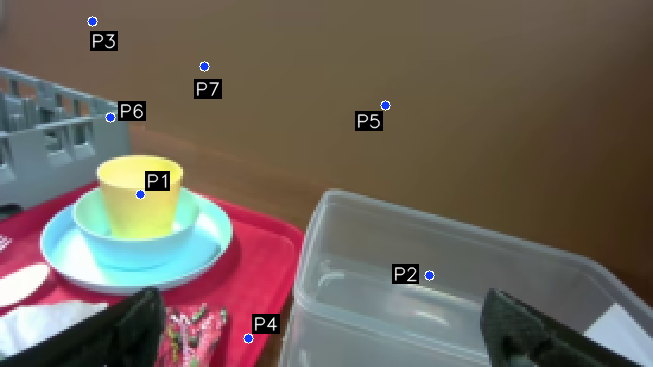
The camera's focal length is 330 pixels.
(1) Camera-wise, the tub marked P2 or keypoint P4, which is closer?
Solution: It's keypoint P4.
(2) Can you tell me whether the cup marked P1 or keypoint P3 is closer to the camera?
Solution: The cup marked P1 is closest.
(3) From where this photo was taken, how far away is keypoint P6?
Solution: Around 43.7 cm.
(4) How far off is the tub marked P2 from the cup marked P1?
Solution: Somewhere around 32.3 cm.
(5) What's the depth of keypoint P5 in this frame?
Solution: The camera is 57.4 cm from keypoint P5.
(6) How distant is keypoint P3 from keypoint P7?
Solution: Best guess: 24.2 cm.
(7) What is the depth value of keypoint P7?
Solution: 61.8 cm, roughly.
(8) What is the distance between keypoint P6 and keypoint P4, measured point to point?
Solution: Just about 34.4 cm.
